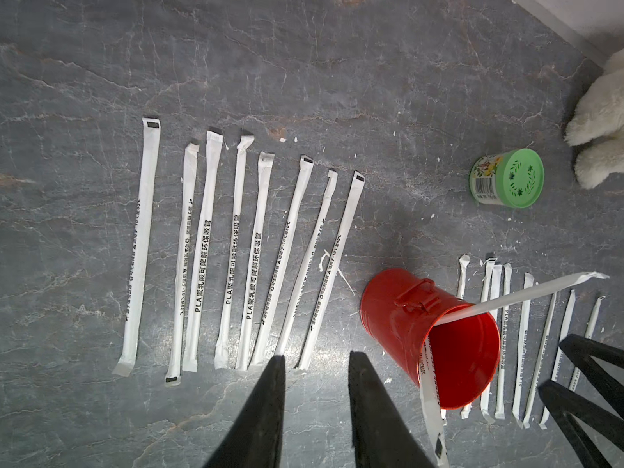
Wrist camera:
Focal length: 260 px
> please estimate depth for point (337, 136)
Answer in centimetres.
29.7 centimetres from the camera.
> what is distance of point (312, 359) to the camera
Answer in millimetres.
The depth is 324 millimetres.
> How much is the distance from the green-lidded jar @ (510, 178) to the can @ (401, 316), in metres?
Around 0.211 metres, point to point.
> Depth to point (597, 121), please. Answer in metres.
0.355 metres.
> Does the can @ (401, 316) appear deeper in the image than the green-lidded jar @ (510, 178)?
No.
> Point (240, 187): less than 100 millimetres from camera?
No.
